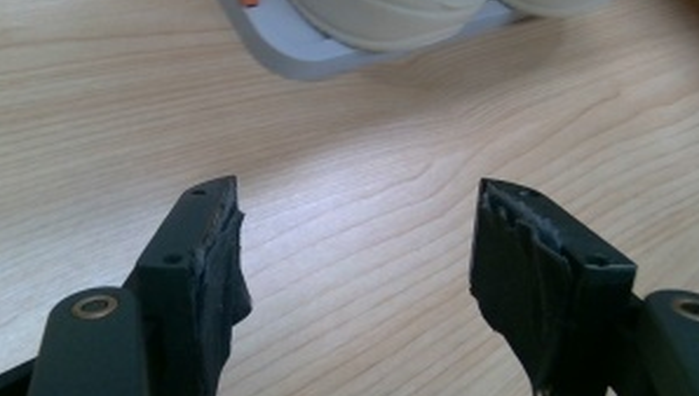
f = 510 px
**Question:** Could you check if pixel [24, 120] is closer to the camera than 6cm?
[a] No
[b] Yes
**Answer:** a

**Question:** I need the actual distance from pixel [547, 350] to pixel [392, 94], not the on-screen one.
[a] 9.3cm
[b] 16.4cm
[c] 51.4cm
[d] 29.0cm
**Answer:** b

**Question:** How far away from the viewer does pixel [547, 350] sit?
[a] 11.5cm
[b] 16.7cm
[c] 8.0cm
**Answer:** c

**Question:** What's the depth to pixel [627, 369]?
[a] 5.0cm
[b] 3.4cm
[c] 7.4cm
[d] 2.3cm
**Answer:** c

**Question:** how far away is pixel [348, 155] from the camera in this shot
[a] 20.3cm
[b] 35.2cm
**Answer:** a

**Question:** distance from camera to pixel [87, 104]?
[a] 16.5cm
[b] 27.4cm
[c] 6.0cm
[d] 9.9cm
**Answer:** a

